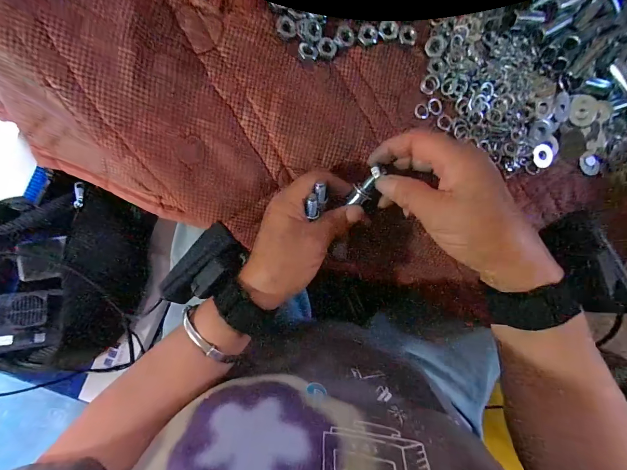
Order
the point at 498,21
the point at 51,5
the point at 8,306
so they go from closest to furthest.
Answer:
the point at 51,5, the point at 498,21, the point at 8,306

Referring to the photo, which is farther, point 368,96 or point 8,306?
point 8,306

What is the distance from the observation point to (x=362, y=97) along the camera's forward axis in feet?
0.877

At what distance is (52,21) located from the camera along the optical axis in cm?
21.1

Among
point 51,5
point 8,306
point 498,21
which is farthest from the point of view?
point 8,306

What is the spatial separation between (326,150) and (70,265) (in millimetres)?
390

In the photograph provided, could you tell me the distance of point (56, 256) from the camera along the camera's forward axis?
40.9 cm

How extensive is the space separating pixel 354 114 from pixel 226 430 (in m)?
0.256

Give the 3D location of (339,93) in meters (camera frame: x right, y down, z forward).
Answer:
(0.022, -0.122, 0.265)

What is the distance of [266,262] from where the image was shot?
0.232 metres

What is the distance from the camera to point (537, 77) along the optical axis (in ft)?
0.919

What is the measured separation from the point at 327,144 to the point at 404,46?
0.351 feet

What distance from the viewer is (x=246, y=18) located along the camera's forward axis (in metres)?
0.243

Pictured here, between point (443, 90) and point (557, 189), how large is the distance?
0.477 feet

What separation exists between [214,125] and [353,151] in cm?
11.9

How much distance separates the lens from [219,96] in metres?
0.247

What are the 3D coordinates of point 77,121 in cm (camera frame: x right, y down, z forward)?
(-17.8, -8.5, 23.0)

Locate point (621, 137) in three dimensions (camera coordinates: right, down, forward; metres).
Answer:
(0.300, -0.095, 0.298)

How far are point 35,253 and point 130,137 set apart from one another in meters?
0.300

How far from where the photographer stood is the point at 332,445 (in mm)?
187

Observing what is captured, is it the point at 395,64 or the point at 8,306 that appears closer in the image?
the point at 395,64

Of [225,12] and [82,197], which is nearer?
[225,12]

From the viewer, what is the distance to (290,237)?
227mm
